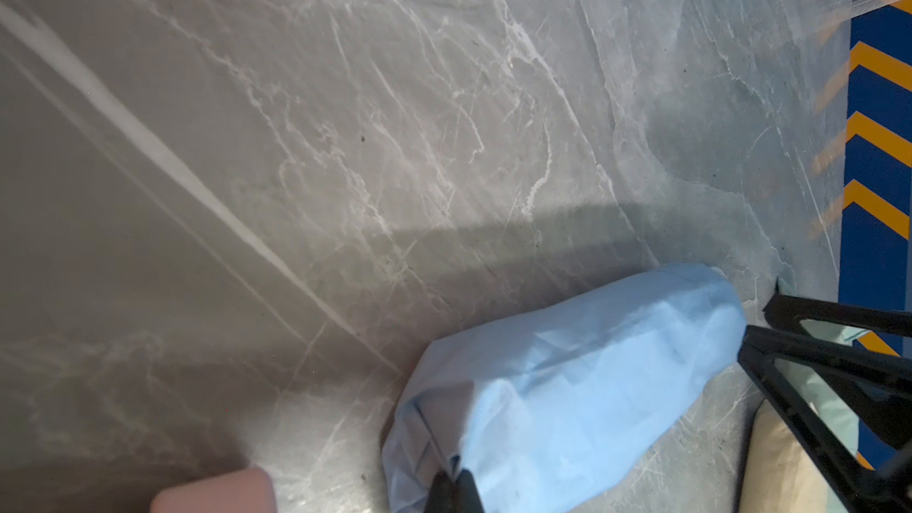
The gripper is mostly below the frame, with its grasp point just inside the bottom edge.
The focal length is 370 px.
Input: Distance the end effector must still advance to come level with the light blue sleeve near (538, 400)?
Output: Approx. 2.0 cm.
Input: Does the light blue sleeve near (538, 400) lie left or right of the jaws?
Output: The light blue sleeve near (538, 400)? right.
